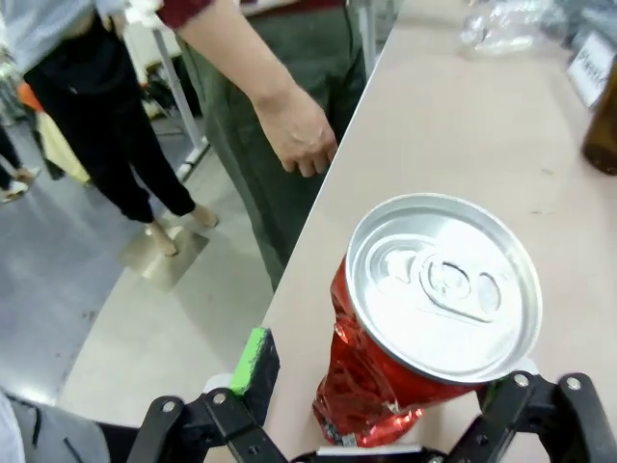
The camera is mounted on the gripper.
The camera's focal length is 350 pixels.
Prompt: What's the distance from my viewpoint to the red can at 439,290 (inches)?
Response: approximately 3.3 in

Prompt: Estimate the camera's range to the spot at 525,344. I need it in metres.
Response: approximately 0.078 m

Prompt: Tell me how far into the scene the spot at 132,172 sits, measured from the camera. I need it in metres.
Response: approximately 1.123 m

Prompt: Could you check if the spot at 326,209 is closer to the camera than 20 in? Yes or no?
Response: yes

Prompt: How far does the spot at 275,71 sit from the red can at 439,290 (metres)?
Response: approximately 0.359 m

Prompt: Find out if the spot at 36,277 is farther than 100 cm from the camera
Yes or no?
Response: yes

